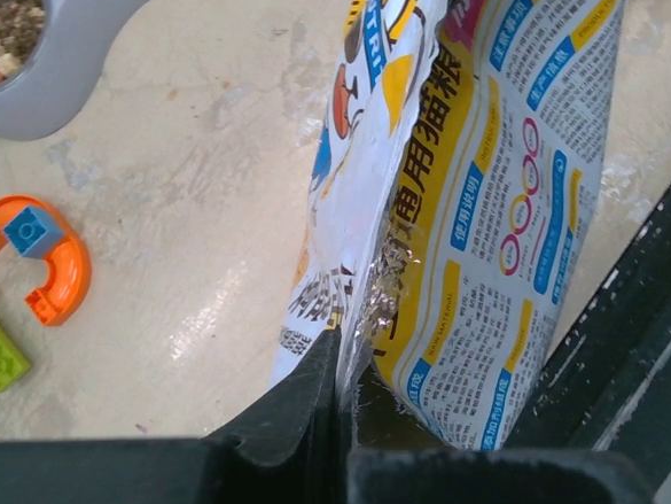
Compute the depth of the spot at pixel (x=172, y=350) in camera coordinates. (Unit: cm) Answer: 42.1 centimetres
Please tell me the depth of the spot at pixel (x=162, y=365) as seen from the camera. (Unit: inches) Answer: 16.6 inches
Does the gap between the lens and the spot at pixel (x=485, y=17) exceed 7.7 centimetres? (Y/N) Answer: Y
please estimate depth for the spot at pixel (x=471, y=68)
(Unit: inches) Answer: 7.3 inches
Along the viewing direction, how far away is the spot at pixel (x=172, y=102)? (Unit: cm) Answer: 45.7 centimetres
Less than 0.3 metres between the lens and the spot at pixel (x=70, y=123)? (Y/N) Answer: N
